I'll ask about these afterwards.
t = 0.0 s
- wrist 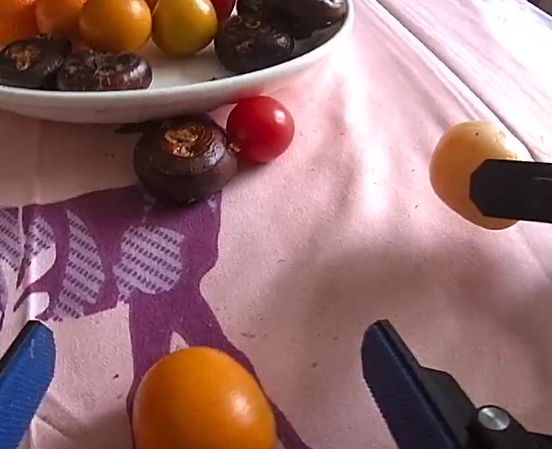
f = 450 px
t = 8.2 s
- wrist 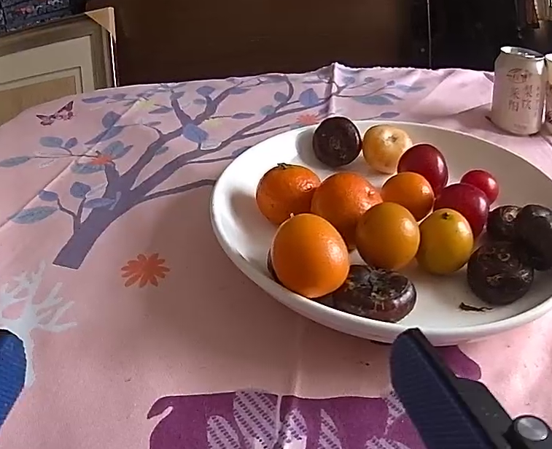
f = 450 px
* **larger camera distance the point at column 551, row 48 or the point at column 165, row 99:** the point at column 551, row 48
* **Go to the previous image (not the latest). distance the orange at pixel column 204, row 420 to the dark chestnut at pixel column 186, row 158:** 100mm
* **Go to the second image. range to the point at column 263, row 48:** 1149mm
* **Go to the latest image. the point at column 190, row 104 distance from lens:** 552mm
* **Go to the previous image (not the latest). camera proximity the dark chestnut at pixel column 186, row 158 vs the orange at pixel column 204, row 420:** the orange
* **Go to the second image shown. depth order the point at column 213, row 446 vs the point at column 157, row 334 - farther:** the point at column 157, row 334
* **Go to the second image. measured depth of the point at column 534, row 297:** 222mm
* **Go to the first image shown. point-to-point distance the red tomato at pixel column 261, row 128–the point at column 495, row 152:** 93mm
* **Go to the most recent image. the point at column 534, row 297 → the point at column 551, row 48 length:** 1190mm
